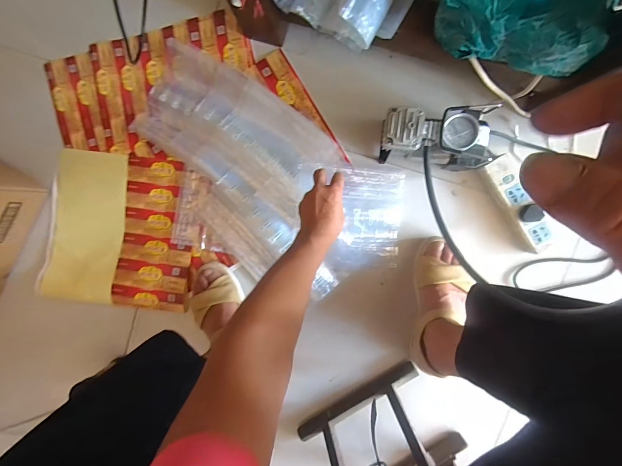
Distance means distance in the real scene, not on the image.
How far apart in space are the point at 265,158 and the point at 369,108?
0.226 meters

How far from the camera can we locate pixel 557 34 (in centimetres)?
38.8

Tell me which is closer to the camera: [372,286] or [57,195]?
[372,286]

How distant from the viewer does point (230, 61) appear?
62.8 cm

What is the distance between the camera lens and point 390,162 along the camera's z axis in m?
0.616

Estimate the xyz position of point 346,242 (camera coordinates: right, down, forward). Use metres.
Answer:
(0.069, 0.019, 0.609)

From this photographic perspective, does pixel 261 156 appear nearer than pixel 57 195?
Yes

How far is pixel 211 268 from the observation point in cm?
64.1

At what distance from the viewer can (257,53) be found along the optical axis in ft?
2.063

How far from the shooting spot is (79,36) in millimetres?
1189

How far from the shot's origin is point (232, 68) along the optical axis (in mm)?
627

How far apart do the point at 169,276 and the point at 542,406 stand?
2.095 ft

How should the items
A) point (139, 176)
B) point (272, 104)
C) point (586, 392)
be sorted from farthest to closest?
point (139, 176) → point (272, 104) → point (586, 392)

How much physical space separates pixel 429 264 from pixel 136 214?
616 mm

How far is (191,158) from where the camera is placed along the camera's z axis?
25.49 inches

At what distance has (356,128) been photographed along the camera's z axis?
0.630 m

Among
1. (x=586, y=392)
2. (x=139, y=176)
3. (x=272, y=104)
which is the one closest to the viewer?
(x=586, y=392)

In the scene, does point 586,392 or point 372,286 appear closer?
point 586,392

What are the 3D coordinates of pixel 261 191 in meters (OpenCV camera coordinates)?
(-0.097, -0.083, 0.623)

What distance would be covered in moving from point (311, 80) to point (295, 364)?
598mm

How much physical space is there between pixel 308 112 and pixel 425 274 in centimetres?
37.9

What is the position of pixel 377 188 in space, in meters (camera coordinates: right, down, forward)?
(0.132, -0.088, 0.620)

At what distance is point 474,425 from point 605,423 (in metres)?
0.461
